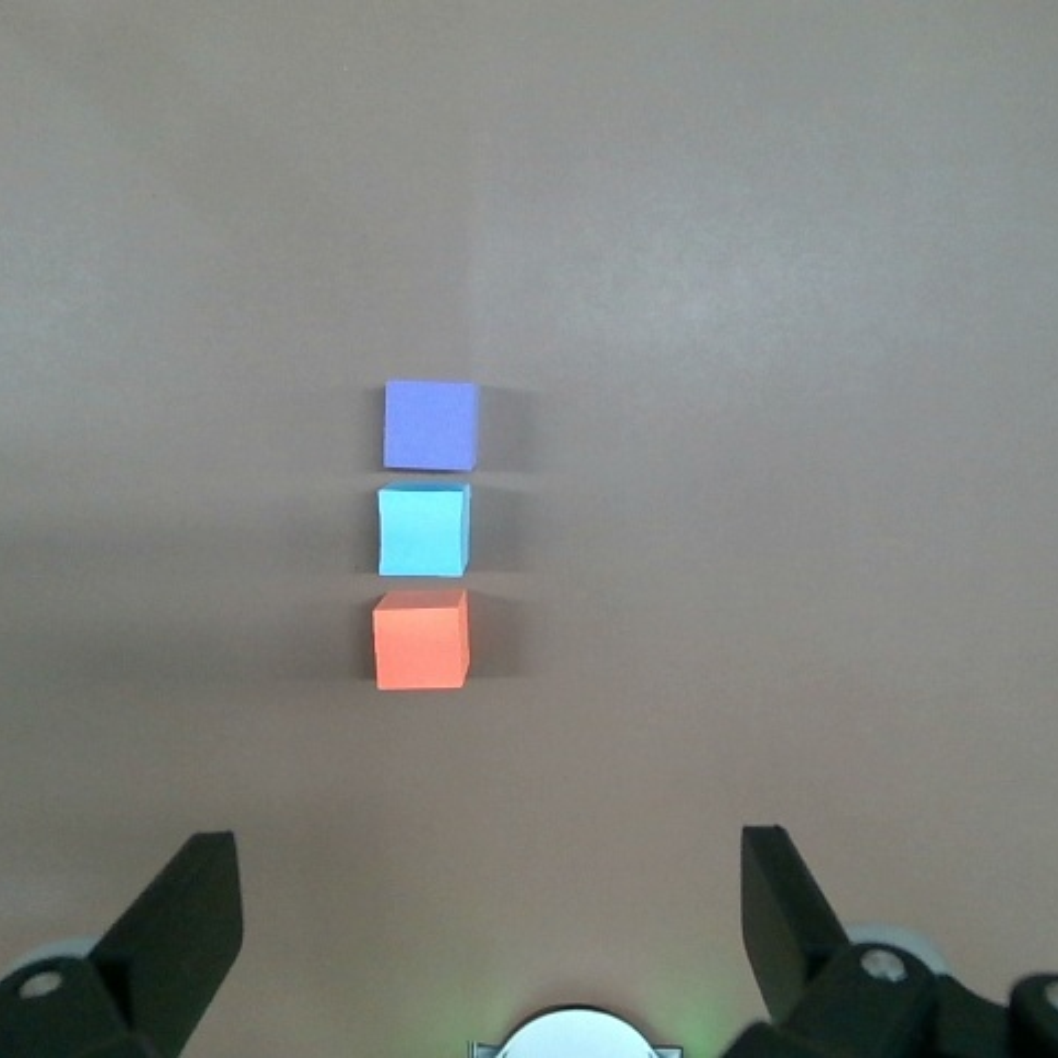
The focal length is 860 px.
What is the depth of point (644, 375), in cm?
64.3
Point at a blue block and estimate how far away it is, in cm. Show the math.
Position in the image: (422, 516)
Opposite edges: (425, 483), (425, 576)
Apparent size = 576 - 483 = 93 px
Actual size ≈ 6.7 cm
Distance = focal length × actual size / apparent size = 860 × 6.7 / 93 = 62.0 cm
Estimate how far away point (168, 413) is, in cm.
65.0
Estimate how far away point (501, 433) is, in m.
0.652
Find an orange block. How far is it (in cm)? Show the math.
Position in the image: (422, 627)
Opposite edges: (375, 639), (468, 639)
Apparent size = 468 - 375 = 93 px
Actual size ≈ 6.7 cm
Distance = focal length × actual size / apparent size = 860 × 6.7 / 93 = 62.0 cm
